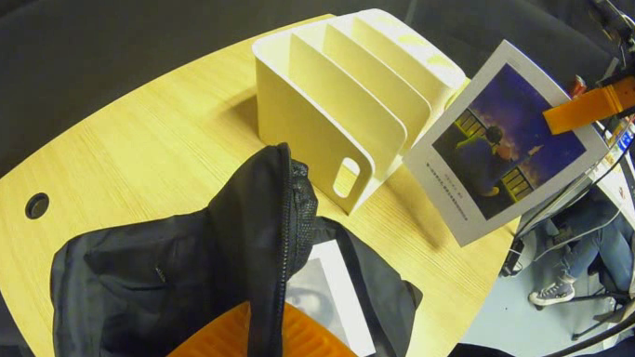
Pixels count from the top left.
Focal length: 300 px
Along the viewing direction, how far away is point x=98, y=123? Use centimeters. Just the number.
45.6

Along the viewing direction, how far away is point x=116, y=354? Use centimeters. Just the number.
21.7

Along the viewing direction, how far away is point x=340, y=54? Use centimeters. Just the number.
45.9

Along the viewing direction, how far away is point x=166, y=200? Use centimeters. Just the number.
38.8

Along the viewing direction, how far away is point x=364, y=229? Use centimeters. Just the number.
41.3

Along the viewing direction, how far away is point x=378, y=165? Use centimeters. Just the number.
43.9

